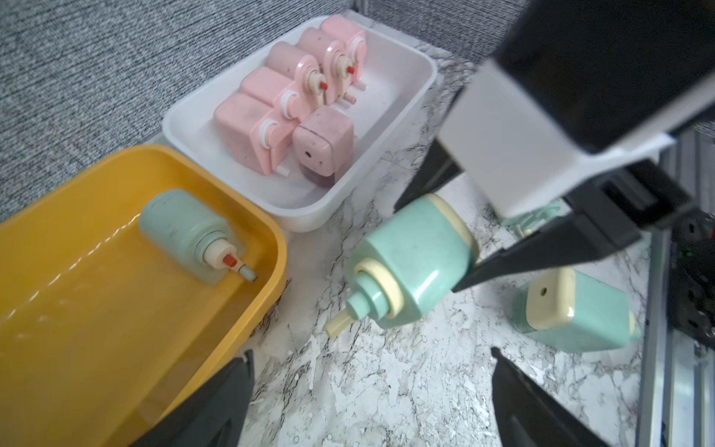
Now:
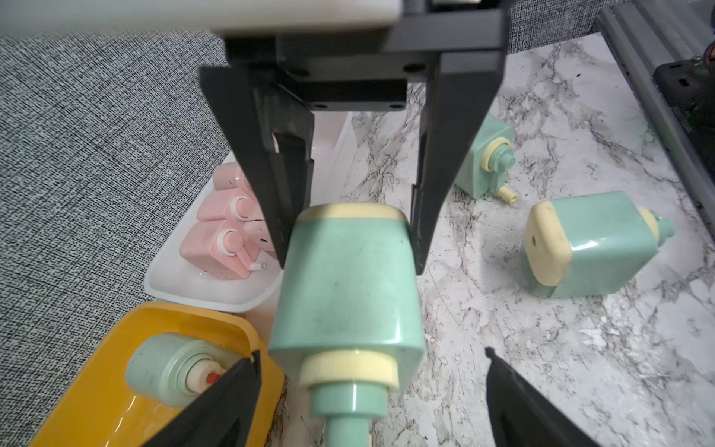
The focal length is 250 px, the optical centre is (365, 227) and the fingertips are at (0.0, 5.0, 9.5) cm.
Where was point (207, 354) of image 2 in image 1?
[226, 235]
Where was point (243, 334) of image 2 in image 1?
[267, 234]
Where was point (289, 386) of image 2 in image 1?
[285, 295]
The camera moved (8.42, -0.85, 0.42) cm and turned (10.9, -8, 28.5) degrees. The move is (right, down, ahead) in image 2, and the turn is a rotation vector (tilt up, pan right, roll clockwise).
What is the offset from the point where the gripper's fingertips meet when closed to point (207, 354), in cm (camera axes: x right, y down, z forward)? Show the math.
Same point in image 1: (226, 235)
Lens distortion: small
Without the rotation = (226, 235) rotated by (-10.9, 8, -28.5) degrees = (293, 337)
Shift in x = 293 − 207 = 86 px
Pixels from centre = 293 − 365 = -72 px
Depth = (focal length × move right − pixels from centre × move ahead) ÷ shift = (250 × 8.42 − (-72) × 0.42) ÷ 86 = (2105 − (-30.24)) ÷ 86 = 2135.24 ÷ 86 = 24.8 cm
Right of the camera ≈ -15.8 cm
Down from the camera ≈ 11.8 cm
From the fingertips = (right, down, depth) − fingertips = (-15.8, 11.8, 24.8) − (0.0, 5.0, 9.5) = (-15.8, 6.8, 15.3) cm
Between the fingers? no
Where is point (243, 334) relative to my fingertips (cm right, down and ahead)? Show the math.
Same point in image 1: (267, 234)
Lens distortion: small
Without the rotation = (267, 234) rotated by (-10.9, 8, -28.5) degrees = (328, 317)
Shift in x = 328 − 243 = 85 px
Pixels from centre = 328 − 365 = -37 px
Depth = (focal length × move right − pixels from centre × move ahead) ÷ shift = (250 × 8.42 − (-37) × 0.42) ÷ 85 = (2105 − (-15.54)) ÷ 85 = 2120.54 ÷ 85 = 24.9 cm
Right of the camera ≈ -12.2 cm
Down from the camera ≈ 10.0 cm
From the fingertips = (right, down, depth) − fingertips = (-12.2, 10.0, 24.9) − (0.0, 5.0, 9.5) = (-12.2, 5.0, 15.4) cm
Between the fingers? no
